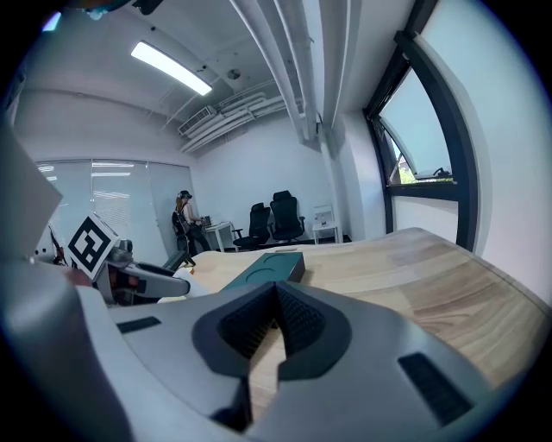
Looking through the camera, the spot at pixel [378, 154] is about 1.06 m away.
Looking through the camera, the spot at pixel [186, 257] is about 0.65 m away.
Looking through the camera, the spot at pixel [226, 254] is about 0.78 m away.
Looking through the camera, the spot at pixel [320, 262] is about 0.46 m away.
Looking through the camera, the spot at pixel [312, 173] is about 2.35 m away.
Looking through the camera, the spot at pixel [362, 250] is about 0.45 m away.
